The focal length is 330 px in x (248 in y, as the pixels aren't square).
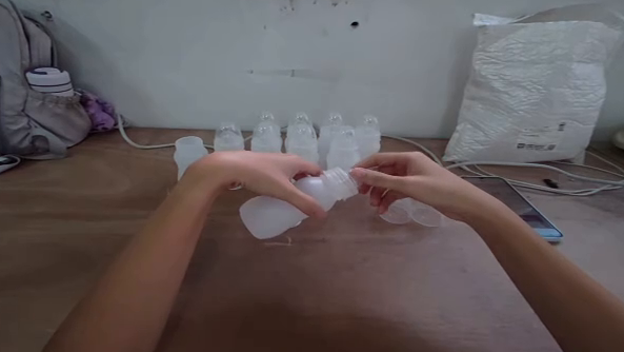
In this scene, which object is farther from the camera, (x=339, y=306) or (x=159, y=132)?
(x=159, y=132)

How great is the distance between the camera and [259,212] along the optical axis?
0.335 meters

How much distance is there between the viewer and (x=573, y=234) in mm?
483

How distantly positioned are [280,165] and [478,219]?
0.177 m

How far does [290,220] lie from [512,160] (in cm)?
46.1

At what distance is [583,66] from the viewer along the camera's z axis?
1.656 feet

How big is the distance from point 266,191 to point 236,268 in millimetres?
160

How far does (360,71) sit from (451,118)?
9.62 inches

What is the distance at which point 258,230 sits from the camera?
33.4 cm

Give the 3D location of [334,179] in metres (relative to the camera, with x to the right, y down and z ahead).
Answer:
(0.021, 0.003, 0.337)

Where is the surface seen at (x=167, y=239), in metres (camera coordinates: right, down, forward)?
(-0.106, 0.059, 0.257)

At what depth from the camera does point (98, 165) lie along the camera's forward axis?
1.873 ft

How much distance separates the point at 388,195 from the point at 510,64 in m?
0.389

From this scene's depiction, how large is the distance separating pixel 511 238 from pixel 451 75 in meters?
0.479

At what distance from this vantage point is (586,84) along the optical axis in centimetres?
52.1

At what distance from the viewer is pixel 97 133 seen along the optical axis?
67.8 cm

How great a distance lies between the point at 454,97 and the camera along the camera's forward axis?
66.3 centimetres

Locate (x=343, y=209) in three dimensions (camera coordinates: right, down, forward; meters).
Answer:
(0.044, 0.060, 0.505)

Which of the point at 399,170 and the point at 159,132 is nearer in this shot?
the point at 399,170

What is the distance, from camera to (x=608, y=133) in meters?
0.795
